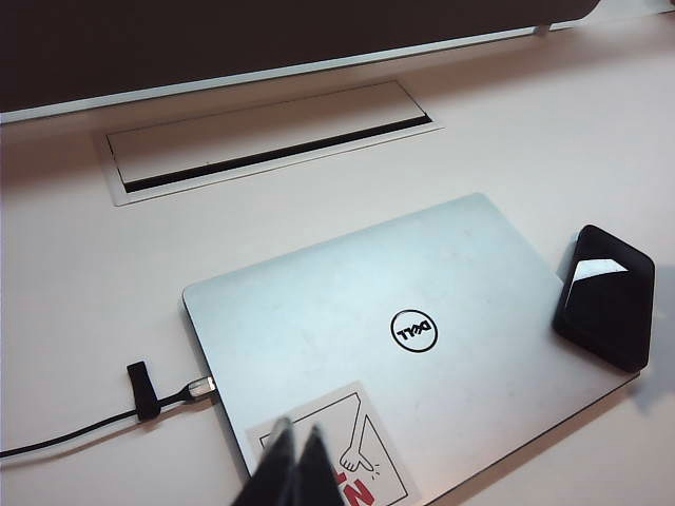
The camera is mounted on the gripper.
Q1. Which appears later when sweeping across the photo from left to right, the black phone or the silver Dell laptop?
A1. the black phone

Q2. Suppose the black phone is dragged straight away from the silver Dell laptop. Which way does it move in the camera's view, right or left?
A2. right

